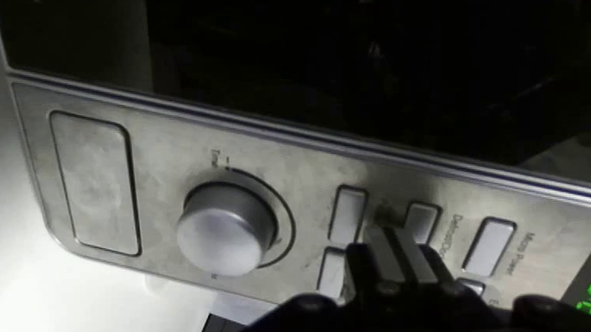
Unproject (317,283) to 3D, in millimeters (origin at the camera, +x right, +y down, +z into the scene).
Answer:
(8, 41, 199)

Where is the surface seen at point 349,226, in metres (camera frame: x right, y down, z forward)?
(0.017, 0.019, 0.181)

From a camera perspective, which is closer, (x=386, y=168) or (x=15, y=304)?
(x=386, y=168)

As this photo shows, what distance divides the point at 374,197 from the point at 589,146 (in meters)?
0.059

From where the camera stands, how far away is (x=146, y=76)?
0.546ft

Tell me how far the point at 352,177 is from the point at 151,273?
0.313ft

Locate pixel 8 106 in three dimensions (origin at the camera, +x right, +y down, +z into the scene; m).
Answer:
(-0.102, -0.021, 0.206)

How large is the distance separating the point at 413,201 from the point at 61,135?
114 mm

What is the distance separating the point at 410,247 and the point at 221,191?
63 mm

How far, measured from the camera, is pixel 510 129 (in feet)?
0.488

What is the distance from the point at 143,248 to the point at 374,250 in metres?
0.097

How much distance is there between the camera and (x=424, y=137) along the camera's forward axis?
0.157 metres

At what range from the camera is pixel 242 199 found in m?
0.181

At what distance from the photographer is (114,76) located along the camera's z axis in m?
0.169

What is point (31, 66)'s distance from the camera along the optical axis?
0.173 meters

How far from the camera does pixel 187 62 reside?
16.1cm

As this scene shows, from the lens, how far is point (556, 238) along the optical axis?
164 mm

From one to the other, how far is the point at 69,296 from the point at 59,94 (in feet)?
0.465

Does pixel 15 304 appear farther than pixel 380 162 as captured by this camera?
Yes

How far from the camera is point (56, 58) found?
0.169m

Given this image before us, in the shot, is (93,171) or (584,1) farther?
(93,171)
